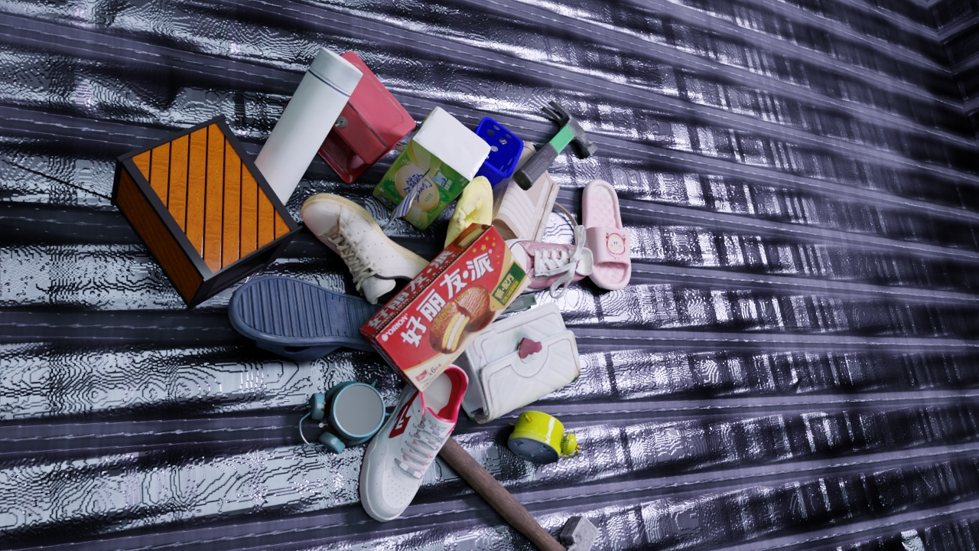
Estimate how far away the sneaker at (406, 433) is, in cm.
98.0
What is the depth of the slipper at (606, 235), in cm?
130.6
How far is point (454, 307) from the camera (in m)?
0.972
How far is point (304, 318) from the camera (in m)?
0.924
